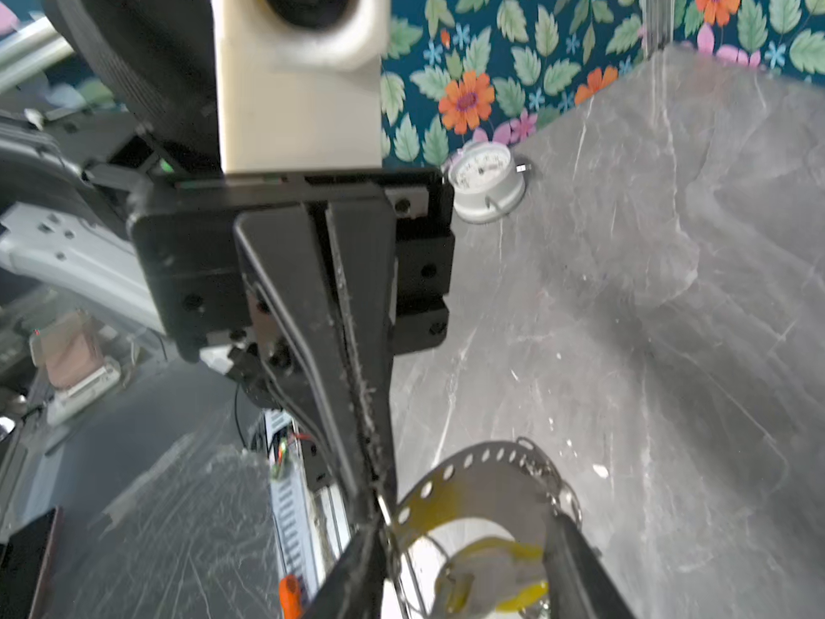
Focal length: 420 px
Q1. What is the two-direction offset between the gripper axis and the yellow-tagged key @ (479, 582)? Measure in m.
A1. Right 0.006 m / down 0.041 m.

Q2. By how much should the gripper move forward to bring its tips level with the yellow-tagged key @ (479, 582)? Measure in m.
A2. 0.014 m.

